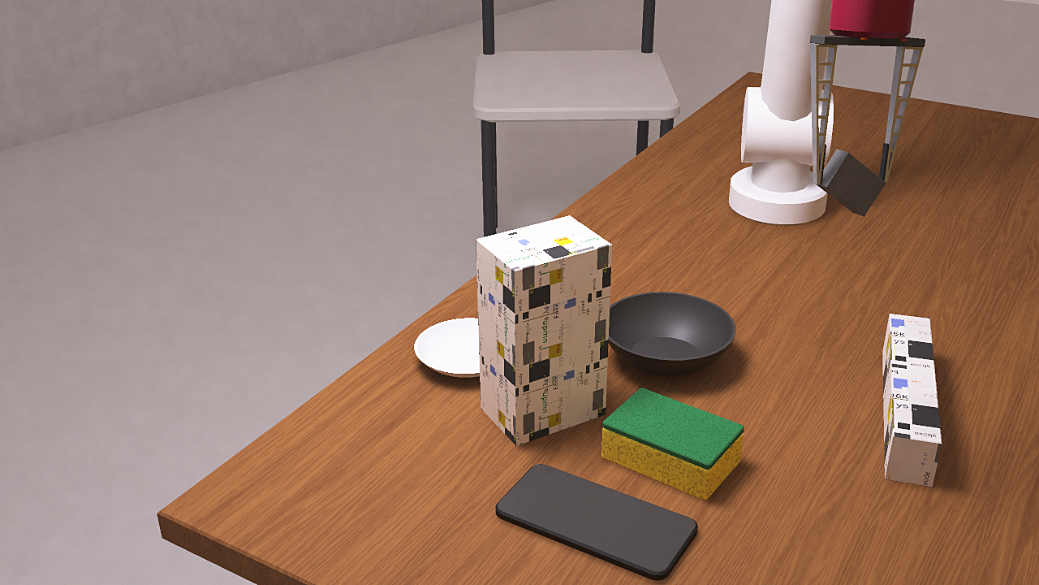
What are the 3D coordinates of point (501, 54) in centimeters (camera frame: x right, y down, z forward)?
(-4.4, -57.1, 262.3)

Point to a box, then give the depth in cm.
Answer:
[910, 401], 92.7 cm

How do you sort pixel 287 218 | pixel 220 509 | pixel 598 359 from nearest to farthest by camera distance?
1. pixel 220 509
2. pixel 598 359
3. pixel 287 218

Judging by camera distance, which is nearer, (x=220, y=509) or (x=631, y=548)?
(x=631, y=548)

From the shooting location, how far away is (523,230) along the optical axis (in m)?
0.930

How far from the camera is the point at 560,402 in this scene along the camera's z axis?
954 millimetres

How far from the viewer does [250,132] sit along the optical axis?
3.471 metres

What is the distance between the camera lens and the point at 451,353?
3.532ft

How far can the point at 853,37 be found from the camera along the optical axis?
2.584ft

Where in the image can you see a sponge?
[672,442]

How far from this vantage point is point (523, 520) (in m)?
0.854

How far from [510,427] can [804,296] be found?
40.5 cm

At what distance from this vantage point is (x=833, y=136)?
1.599 metres

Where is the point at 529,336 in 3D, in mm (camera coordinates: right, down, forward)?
(8, 37, 904)

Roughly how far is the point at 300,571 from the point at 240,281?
186.1 cm

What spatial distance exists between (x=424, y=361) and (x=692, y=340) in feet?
0.881

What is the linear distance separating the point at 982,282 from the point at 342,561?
2.550ft

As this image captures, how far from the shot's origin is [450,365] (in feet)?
3.469

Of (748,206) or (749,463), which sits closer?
(749,463)
